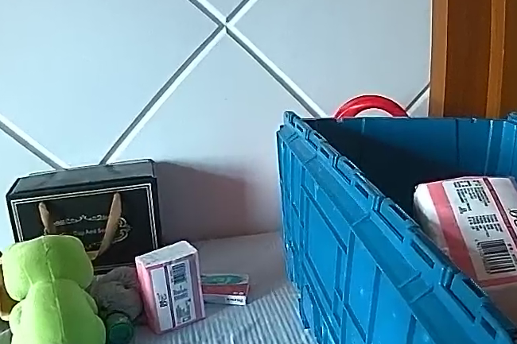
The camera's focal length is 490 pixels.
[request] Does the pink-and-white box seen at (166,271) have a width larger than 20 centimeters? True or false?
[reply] false
